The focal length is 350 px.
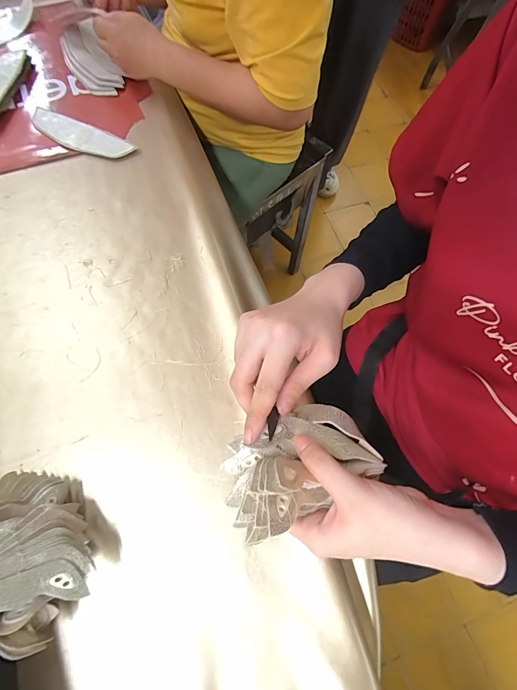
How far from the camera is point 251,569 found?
13.00 inches

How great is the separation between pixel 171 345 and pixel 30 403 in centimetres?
16.0

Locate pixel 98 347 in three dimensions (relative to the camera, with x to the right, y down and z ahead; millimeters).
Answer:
(-185, 3, 401)

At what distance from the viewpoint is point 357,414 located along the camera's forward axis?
1.450 ft

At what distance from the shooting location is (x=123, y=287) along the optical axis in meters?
0.431

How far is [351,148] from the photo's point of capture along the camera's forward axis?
5.109 feet

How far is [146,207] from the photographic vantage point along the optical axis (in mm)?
478

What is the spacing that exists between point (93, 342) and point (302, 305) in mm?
256

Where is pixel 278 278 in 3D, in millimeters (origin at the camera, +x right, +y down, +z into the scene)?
(74, -242, 1267)

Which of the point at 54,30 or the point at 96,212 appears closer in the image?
the point at 96,212

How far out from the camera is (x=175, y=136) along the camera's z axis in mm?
533

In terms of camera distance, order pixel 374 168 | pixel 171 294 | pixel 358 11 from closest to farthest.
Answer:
pixel 171 294 → pixel 358 11 → pixel 374 168

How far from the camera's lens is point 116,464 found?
35.5 cm

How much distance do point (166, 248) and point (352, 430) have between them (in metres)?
0.327

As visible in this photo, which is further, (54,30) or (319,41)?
(54,30)

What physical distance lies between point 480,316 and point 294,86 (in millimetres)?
421

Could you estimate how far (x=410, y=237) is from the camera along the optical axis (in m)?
0.381

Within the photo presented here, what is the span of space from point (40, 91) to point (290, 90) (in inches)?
16.10

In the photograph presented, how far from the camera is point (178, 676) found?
30.2 centimetres

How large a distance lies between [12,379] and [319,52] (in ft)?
1.842

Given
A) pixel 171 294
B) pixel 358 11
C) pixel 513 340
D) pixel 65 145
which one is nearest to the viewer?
pixel 513 340

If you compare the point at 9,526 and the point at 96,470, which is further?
the point at 96,470

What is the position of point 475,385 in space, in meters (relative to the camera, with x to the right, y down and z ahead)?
(0.178, 0.033, 0.284)
